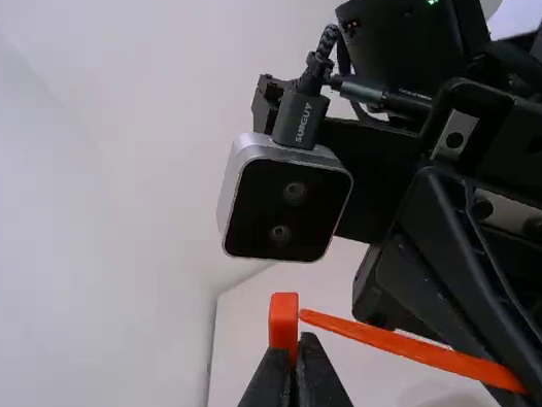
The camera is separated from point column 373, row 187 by 15.7cm.
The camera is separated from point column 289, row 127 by 13.7cm.
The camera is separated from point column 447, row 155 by 14.1cm.
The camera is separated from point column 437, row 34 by 19.2cm.
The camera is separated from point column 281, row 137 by 13.8cm.
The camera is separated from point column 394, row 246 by 13.8cm.
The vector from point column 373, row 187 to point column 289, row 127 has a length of 4.4cm.
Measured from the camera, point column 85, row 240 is 69.5cm away.
